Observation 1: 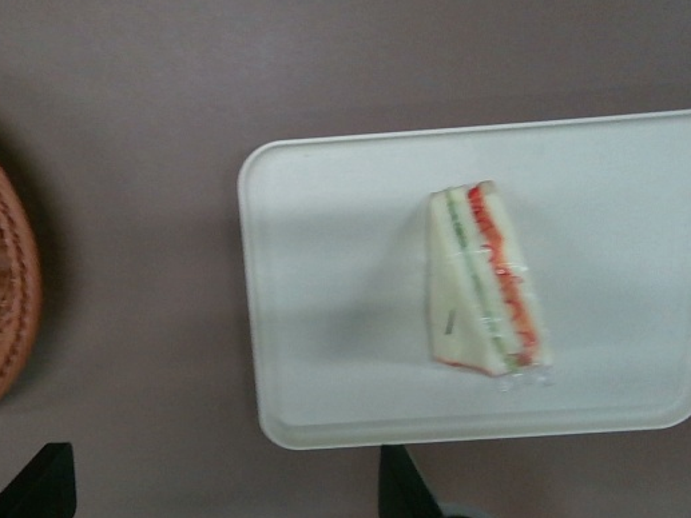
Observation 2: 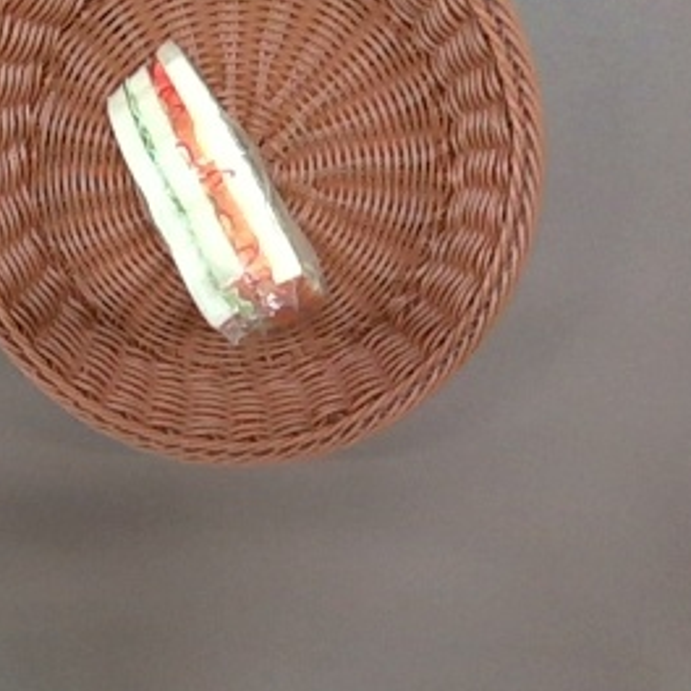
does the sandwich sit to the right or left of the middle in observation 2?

Left.

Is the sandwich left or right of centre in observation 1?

Right.

